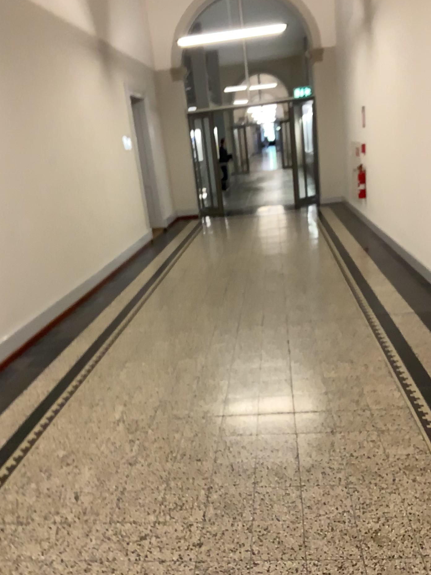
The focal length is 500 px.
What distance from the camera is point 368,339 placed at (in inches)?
141

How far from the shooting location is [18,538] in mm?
2072

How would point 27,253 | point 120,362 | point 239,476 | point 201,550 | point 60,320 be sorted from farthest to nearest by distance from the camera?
point 60,320, point 27,253, point 120,362, point 239,476, point 201,550

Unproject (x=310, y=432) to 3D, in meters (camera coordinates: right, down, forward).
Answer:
(0.48, 0.73, 2.54)

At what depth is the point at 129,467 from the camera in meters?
2.44

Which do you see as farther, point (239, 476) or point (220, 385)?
point (220, 385)

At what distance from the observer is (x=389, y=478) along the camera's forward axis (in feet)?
7.03

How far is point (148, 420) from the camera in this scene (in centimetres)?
285

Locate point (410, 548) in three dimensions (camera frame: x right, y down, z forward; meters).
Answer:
(0.70, 0.94, 1.79)

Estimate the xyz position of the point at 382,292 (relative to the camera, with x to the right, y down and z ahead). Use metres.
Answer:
(1.49, 0.05, 4.46)

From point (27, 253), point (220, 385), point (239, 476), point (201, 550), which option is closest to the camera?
point (201, 550)

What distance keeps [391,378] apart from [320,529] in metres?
1.30

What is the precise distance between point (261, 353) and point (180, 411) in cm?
87

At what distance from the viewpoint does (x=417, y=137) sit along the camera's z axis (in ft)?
15.2

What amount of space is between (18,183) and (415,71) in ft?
12.2

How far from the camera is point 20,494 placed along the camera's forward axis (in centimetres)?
235

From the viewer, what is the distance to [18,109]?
4474 millimetres

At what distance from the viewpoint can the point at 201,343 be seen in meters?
3.82

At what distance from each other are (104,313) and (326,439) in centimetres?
290

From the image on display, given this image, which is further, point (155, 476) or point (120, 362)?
point (120, 362)

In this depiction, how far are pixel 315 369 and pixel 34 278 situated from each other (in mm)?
2633

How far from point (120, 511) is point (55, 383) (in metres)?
1.50
